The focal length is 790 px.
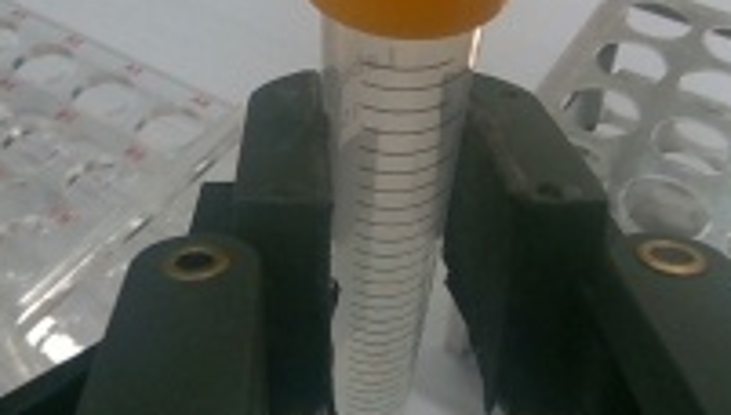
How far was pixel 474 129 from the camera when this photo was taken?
0.289 ft

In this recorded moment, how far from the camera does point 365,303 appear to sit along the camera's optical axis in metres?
0.10

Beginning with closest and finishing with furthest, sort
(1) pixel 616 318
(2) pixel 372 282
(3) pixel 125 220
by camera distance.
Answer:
(1) pixel 616 318
(2) pixel 372 282
(3) pixel 125 220

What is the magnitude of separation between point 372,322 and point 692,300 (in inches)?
1.76

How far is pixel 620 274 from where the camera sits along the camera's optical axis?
0.07 m

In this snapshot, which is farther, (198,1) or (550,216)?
(198,1)

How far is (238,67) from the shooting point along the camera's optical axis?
0.33m

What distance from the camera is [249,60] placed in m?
0.33

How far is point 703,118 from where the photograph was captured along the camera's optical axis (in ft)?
0.66

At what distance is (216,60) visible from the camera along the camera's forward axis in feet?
1.09

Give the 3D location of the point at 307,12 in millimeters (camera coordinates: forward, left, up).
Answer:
(356, 27, 89)

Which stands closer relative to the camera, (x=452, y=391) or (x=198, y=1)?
(x=452, y=391)

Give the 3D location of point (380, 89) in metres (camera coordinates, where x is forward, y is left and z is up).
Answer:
(0.073, -0.001, 0.011)

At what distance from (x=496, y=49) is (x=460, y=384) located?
0.16 meters

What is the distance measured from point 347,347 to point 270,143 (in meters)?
0.04

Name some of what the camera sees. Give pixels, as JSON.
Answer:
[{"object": "clear tube", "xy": [398, 205]}]

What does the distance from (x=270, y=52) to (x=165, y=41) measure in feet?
0.16

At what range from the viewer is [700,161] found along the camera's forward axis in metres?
0.19
